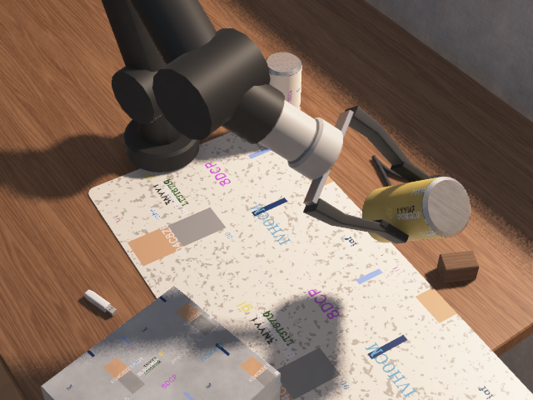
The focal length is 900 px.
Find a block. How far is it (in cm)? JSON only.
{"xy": [457, 267], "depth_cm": 113.5}
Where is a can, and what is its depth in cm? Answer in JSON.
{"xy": [420, 208], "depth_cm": 96.2}
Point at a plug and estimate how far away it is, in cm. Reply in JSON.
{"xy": [100, 302], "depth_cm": 111.6}
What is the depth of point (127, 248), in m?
1.189
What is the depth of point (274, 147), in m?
0.941
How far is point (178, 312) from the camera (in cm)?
103.4
